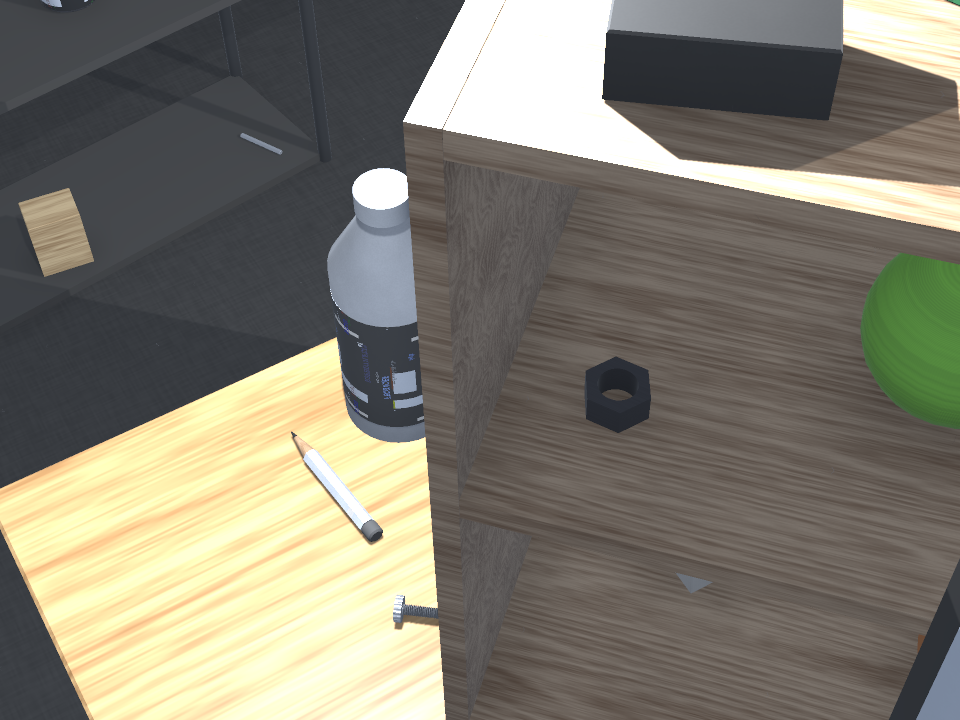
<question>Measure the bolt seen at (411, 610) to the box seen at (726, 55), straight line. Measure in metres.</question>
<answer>0.425</answer>
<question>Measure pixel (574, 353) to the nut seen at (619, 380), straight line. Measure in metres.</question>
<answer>0.027</answer>
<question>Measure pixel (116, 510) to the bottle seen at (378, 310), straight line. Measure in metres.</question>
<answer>0.196</answer>
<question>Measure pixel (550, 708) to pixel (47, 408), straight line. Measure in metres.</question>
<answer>1.236</answer>
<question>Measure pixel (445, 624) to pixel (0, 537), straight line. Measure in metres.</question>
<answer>1.176</answer>
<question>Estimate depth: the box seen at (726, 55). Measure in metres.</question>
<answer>0.416</answer>
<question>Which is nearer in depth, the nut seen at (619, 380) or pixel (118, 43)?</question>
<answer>nut seen at (619, 380)</answer>
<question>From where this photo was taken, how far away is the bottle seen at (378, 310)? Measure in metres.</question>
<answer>0.760</answer>
